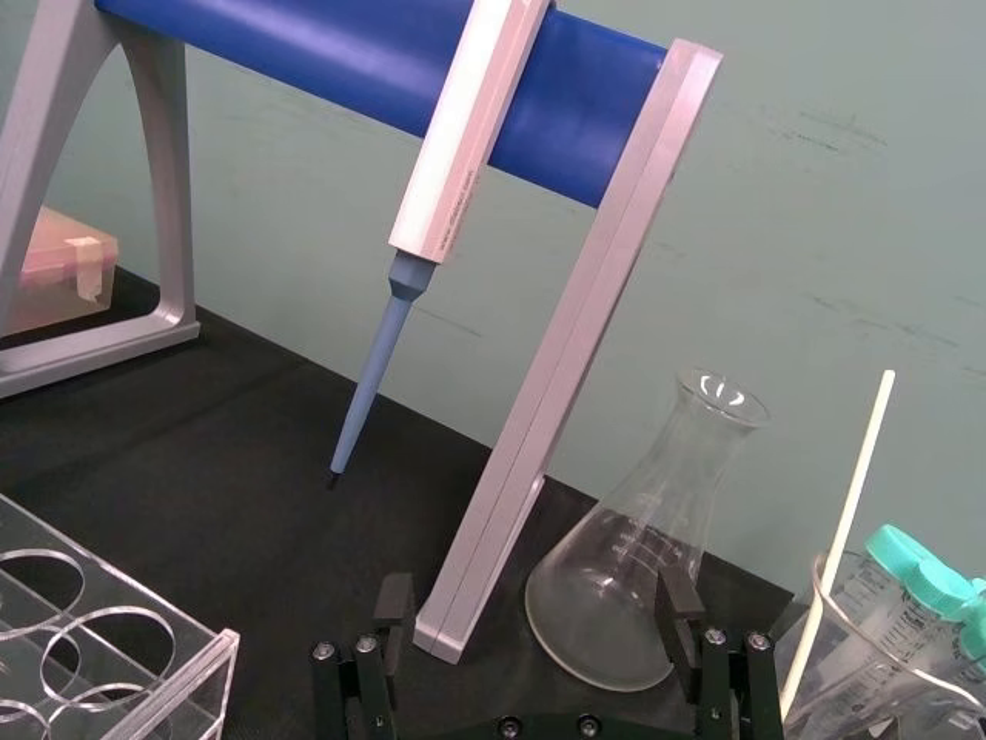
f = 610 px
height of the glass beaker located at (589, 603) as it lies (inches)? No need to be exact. 6 inches
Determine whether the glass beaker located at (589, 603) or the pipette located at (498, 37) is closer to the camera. The pipette
